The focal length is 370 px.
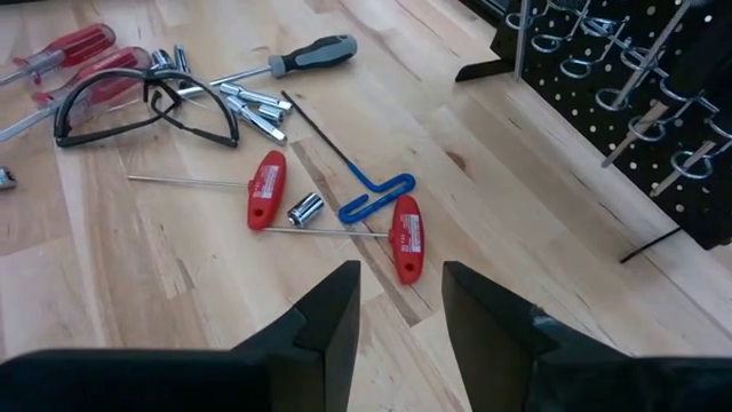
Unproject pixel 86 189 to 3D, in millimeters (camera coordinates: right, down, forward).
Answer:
(-221, -15, 287)

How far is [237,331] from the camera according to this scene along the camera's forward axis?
240mm

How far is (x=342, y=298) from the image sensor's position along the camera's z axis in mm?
78

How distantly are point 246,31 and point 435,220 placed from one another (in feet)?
1.077

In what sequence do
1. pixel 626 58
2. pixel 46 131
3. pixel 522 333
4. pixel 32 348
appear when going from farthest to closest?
pixel 46 131 → pixel 626 58 → pixel 32 348 → pixel 522 333

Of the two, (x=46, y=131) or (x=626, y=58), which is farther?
(x=46, y=131)

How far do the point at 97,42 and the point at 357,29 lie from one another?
0.949 feet

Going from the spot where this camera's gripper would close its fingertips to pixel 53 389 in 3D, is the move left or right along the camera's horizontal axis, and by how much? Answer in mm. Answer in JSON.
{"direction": "left", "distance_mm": 41}

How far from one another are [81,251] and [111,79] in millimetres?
173

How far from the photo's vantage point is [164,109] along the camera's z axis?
34.7 cm

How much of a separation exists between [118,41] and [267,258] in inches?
12.63

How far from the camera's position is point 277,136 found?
13.23 inches

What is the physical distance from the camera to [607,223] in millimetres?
335

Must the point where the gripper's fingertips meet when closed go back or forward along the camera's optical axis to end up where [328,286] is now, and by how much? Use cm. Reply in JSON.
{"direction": "back", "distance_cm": 2.5}

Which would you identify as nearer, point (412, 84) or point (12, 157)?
point (12, 157)

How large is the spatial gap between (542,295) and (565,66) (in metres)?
0.216

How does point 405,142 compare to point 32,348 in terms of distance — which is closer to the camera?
point 32,348

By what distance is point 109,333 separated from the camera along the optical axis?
0.751 feet

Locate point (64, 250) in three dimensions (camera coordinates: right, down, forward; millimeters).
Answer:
(-213, 29, 257)

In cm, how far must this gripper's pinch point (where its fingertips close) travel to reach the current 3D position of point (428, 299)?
17.0

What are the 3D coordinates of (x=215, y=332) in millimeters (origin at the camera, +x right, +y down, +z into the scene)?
(-98, 80, 238)

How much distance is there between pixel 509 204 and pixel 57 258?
13.93 inches

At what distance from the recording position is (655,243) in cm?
32.6

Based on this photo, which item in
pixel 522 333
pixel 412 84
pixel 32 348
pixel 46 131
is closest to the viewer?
pixel 522 333

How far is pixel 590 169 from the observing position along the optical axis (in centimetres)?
37.4

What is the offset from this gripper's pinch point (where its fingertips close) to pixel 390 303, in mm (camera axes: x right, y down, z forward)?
(6, 50, 155)

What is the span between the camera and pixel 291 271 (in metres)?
0.269
